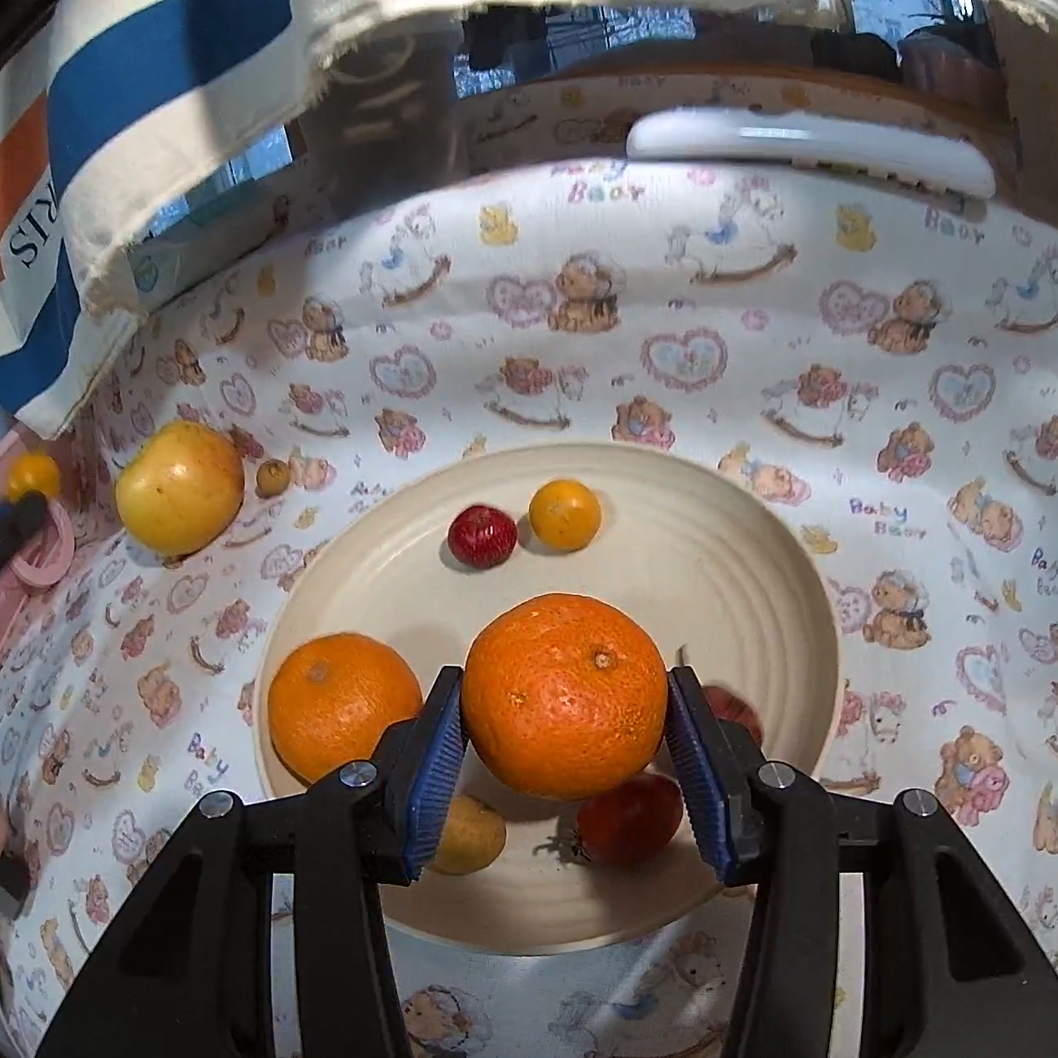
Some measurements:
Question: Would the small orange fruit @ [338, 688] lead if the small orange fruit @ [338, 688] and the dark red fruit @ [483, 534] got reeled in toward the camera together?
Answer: yes

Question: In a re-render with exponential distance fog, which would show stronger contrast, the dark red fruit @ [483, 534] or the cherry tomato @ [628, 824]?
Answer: the cherry tomato

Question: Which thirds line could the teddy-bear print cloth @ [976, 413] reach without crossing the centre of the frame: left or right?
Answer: right

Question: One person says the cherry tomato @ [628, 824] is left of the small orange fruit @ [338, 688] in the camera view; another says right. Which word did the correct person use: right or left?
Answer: right

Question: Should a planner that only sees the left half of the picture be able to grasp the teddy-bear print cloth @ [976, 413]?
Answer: no

